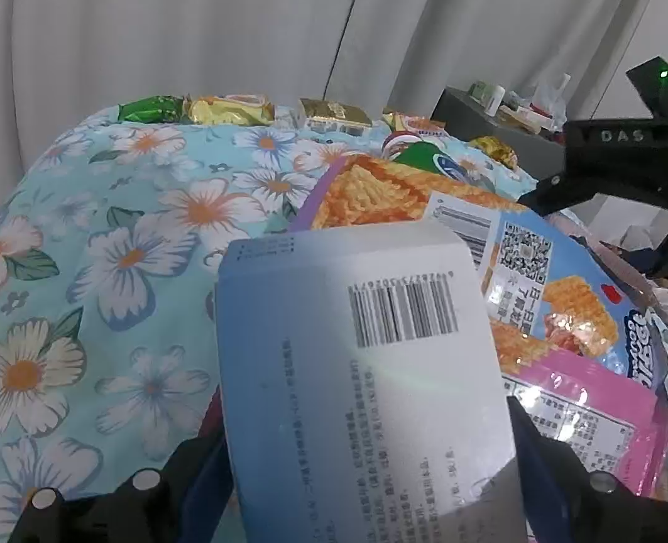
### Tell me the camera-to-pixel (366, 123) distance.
approximately 400 millimeters

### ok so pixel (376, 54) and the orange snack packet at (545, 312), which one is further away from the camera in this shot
pixel (376, 54)

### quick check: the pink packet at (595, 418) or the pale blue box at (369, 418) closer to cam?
the pale blue box

